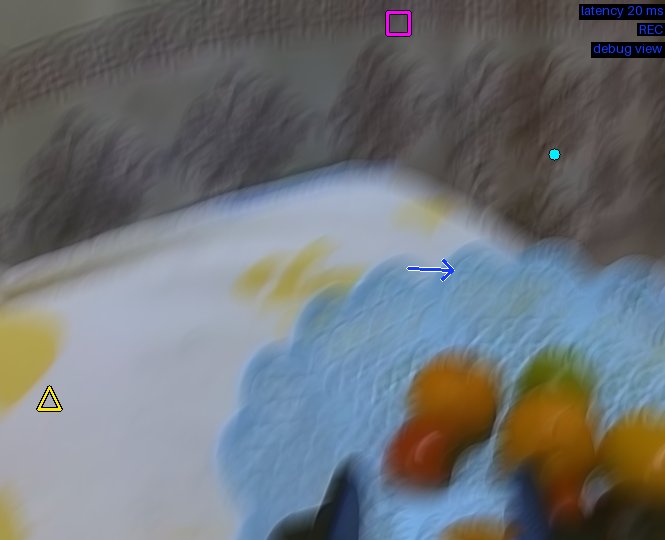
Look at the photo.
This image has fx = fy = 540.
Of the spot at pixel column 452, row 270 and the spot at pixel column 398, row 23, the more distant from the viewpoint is the spot at pixel column 398, row 23.
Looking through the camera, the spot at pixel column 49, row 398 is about eleven inches away.
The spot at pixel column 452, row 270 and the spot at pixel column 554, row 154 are fifteen inches apart.
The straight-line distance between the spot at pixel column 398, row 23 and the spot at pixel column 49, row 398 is eighteen inches.
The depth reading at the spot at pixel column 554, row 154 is twenty-two inches.
